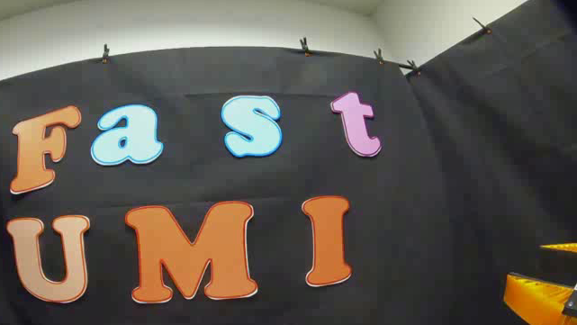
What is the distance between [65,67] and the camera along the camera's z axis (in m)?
0.814

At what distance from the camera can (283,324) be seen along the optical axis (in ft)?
2.344

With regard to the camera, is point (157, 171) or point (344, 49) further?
point (344, 49)

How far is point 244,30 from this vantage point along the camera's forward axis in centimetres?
133.2

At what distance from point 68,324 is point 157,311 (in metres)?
0.304

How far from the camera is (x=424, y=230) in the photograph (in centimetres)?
95.9

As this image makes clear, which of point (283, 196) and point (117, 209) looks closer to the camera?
point (117, 209)

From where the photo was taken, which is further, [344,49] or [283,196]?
[344,49]

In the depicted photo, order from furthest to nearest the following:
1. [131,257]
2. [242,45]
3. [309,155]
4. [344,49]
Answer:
1. [344,49]
2. [242,45]
3. [309,155]
4. [131,257]

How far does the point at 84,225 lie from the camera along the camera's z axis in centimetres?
62.6

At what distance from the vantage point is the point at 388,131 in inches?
42.04

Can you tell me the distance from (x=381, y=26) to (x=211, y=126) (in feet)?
5.192

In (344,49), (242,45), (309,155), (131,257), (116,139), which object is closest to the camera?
(131,257)

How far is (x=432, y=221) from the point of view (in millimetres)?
985

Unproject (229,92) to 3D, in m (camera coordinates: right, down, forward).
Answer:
(-0.184, -0.276, 0.947)

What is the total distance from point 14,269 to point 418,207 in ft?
4.606

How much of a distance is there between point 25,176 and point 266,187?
0.761m

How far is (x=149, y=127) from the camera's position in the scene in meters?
0.798

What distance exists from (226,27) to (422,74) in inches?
40.04

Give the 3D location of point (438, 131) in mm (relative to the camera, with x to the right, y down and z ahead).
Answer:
(681, -182, 1160)

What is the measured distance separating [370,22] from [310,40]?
0.662 metres

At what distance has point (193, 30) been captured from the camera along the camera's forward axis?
4.074ft

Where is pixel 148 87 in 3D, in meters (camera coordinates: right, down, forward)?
(-0.447, -0.308, 0.870)
